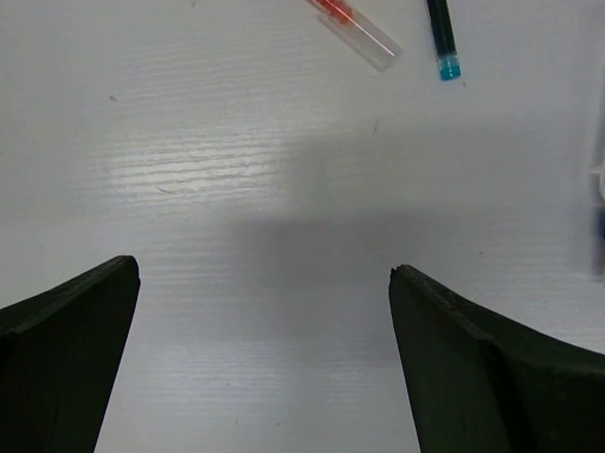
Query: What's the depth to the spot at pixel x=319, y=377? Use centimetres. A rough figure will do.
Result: 26
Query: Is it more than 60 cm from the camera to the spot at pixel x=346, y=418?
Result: nope
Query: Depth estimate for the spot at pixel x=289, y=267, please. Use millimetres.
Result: 252
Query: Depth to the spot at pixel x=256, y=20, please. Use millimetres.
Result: 237
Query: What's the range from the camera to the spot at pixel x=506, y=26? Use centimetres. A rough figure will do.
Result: 24
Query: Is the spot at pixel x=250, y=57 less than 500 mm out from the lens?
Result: yep
